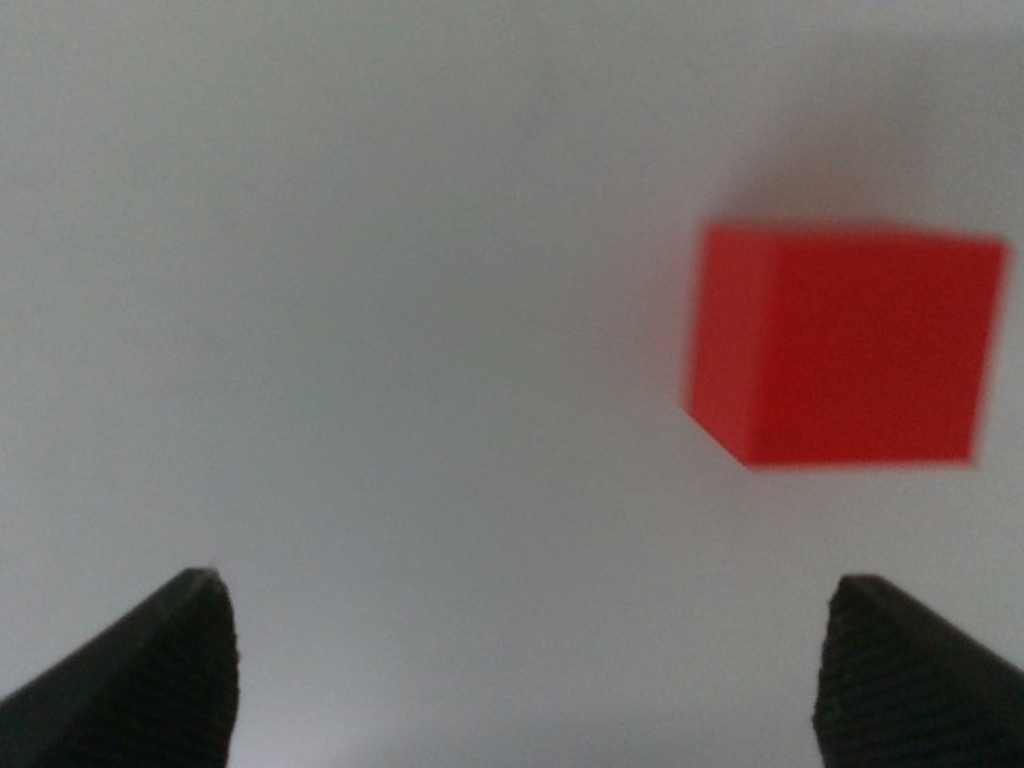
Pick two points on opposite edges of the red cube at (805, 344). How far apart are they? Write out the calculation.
Actual size ≈ 6.4 cm
Endpoints: (692, 334), (988, 361)
Apparent size = √((988 − 692)² + (361 − 334)²) = 297 px
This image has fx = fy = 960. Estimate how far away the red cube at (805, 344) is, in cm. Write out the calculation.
Distance = focal length × actual size ÷ apparent size = 960 × 6.4 ÷ 297 = 20.7 cm
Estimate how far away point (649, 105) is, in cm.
22.9
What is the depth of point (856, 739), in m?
0.108
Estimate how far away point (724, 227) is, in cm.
22.6
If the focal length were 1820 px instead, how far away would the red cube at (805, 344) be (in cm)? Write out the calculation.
Distance = focal length × actual size ÷ apparent size = 1820 × 6.4 ÷ 297 = 39.2 cm
